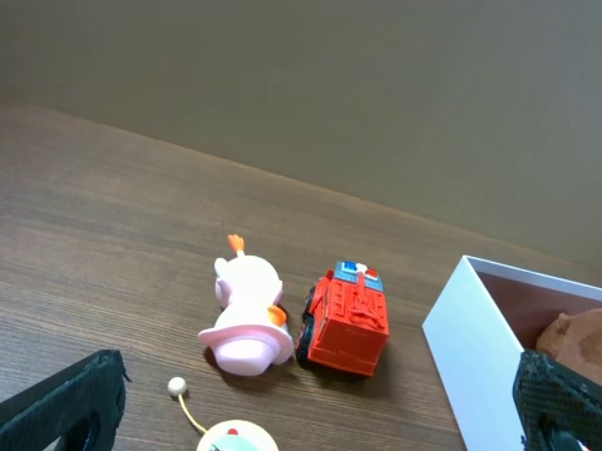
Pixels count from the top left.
How much do the fingers need to go left or right to get in line with the brown plush toy at x=595, y=342? Report lengths in centimeters. right by 23.6
